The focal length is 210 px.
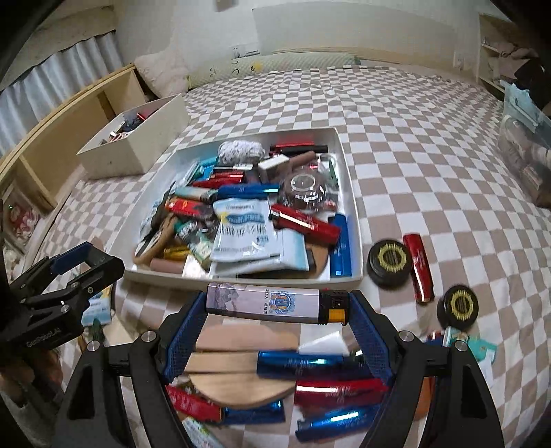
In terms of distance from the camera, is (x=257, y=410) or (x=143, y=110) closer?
(x=257, y=410)

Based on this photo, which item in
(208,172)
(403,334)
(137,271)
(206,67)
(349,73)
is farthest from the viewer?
(206,67)

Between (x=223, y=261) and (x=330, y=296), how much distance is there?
0.12 meters

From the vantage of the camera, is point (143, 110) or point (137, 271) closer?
point (137, 271)

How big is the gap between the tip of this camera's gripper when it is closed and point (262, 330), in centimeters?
6.2

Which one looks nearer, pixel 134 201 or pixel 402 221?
pixel 402 221

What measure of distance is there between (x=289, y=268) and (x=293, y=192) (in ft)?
0.30

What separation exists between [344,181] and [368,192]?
4.3 centimetres

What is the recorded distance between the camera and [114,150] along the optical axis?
0.38 metres

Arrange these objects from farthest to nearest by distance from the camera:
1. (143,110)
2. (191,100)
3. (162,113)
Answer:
(191,100) > (143,110) > (162,113)

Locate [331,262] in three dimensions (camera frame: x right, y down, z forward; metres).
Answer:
(0.056, 0.026, 0.215)

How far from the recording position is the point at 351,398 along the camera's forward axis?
0.391ft

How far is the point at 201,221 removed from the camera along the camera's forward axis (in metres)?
0.25

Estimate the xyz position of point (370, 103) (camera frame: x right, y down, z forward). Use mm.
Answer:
(254, -367, 458)

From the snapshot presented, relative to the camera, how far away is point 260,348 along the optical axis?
0.529 ft

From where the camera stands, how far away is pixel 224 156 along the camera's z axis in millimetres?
336

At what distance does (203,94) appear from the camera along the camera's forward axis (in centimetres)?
75.9

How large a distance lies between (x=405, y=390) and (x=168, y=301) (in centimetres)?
25.0

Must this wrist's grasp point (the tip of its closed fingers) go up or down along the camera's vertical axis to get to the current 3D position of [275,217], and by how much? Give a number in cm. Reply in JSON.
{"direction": "up", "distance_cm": 5.8}

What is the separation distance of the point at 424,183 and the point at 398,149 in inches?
3.87

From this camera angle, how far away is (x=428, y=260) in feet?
0.64

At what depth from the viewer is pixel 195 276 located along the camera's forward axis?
211 millimetres

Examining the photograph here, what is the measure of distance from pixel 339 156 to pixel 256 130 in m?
0.24

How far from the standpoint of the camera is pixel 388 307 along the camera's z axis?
18.0 centimetres

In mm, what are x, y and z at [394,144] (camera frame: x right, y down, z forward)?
(223, -177, 335)

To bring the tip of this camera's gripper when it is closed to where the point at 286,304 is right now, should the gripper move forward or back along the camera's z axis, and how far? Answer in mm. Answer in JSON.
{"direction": "back", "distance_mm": 22}

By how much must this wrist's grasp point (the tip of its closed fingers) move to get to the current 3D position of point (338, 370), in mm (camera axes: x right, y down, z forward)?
(46, 65, 5)
